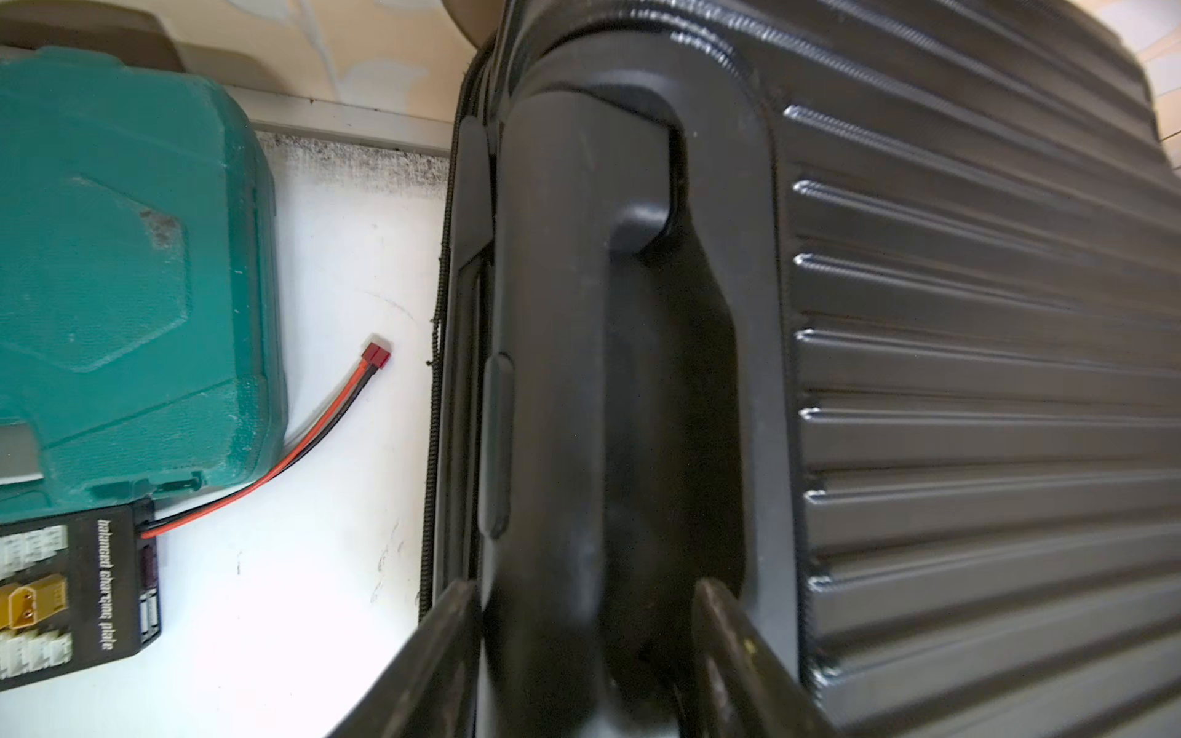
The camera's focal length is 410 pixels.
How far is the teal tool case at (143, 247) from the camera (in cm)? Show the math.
Physical size: about 18.9 cm
Edges: (143, 69), (143, 497)
Apparent size = 497 - 69 = 428 px
Depth = focal length * physical size / apparent size = 410 * 18.9 / 428 = 18.1 cm
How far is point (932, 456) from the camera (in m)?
0.130
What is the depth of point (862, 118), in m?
0.131
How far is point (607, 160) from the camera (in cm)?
9.8
